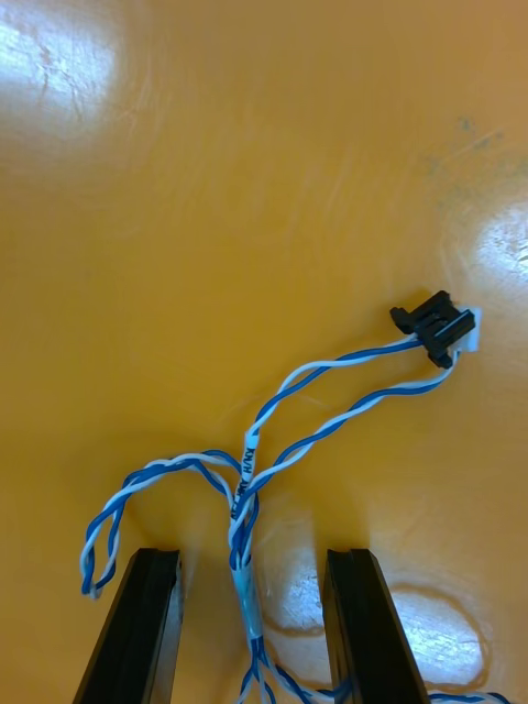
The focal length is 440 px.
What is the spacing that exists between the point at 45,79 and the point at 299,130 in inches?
1.84

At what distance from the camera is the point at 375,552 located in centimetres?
10.1

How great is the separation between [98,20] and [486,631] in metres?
0.16

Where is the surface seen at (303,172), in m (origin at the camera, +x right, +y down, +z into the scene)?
(0.009, -0.033, 0.080)

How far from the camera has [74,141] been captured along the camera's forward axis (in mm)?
80

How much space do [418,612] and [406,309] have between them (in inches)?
2.97

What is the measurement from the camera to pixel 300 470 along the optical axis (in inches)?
3.77

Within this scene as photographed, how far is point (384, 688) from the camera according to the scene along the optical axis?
0.07 m

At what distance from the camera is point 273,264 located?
0.09 m

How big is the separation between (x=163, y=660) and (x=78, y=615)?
0.138 ft

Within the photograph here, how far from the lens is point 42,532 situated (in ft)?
0.34

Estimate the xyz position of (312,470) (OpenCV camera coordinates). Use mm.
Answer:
(13, 26, 96)

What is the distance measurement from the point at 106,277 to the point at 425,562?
9.6 cm

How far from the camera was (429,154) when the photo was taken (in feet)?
0.26

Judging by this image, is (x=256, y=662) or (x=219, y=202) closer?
(x=219, y=202)

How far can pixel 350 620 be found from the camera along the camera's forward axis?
0.263 ft

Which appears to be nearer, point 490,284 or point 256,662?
point 490,284

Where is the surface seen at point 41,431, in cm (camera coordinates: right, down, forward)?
(-4.7, 1.8, 9.5)

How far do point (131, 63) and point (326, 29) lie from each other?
35 mm

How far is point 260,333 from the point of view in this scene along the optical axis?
8.8cm
